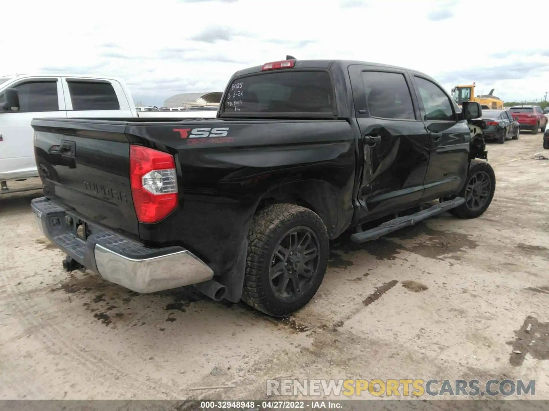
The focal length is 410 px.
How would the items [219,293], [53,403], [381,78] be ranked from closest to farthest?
[53,403] → [219,293] → [381,78]

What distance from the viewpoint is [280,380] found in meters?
2.41

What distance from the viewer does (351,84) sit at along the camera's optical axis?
3523 mm

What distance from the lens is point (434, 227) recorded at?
17.8 feet

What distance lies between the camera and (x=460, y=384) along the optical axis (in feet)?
7.81

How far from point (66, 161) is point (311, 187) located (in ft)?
5.89

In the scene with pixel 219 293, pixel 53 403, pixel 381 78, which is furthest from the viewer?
pixel 381 78

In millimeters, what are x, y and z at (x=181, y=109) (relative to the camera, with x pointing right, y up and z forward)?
(-3111, 3207, 13719)

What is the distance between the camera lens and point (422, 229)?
5352 millimetres

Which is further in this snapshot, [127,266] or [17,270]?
[17,270]

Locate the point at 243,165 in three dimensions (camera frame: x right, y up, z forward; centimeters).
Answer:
(-19, 25, 256)

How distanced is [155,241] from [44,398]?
1.04m

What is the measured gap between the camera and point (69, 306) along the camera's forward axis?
327 cm

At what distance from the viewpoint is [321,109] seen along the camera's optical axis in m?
3.56

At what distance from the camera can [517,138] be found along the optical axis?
20297 mm

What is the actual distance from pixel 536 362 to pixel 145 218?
2543mm

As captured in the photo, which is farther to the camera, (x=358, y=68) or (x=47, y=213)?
(x=358, y=68)

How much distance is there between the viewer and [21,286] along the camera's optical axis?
11.9 feet

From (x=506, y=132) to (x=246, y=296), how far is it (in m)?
19.3

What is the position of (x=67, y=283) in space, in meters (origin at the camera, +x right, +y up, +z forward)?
(-1.85, -0.70, 3.68)

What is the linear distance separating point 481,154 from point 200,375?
192 inches

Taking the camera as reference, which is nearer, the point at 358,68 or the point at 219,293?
the point at 219,293

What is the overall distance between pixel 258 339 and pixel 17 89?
5.75 m
